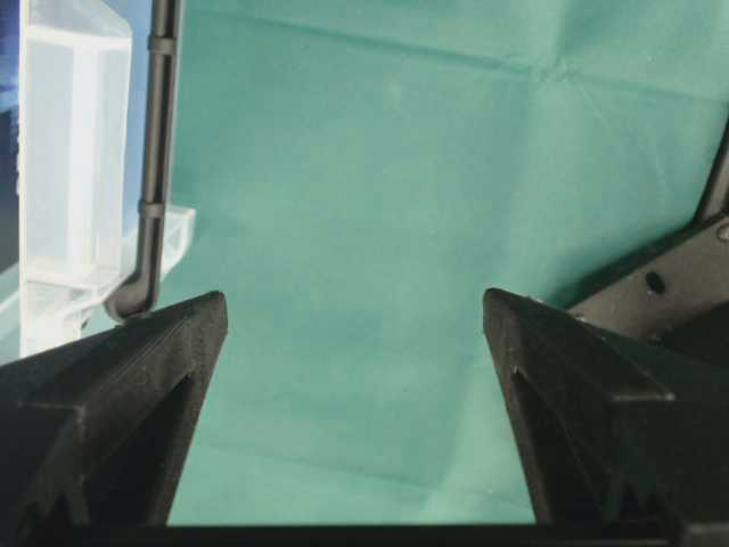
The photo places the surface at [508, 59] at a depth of 35.4 centimetres.
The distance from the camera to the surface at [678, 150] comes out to 36.3 centimetres.
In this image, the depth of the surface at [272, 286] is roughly 40.5 centimetres.
